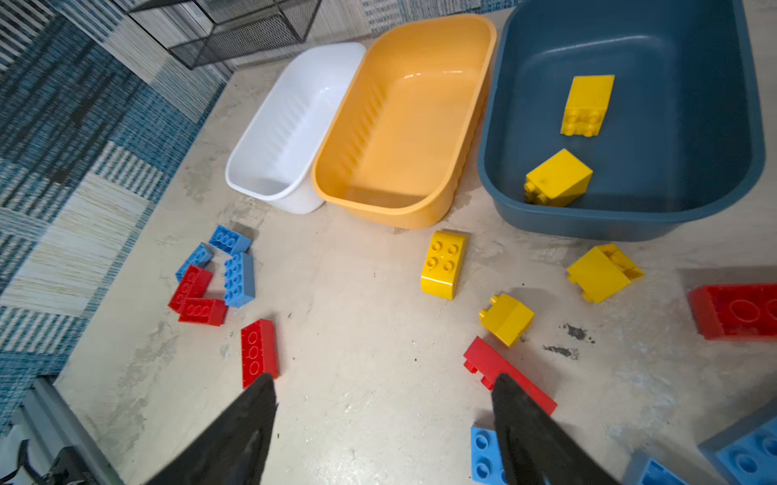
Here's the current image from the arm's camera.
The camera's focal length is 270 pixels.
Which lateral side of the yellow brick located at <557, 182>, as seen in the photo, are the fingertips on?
Left

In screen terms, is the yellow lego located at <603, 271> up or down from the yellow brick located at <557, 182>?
Down

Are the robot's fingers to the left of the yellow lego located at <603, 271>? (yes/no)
Yes

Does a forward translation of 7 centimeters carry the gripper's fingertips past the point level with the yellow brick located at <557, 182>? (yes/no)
No

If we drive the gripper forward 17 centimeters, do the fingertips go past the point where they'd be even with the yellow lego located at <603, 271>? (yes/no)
Yes

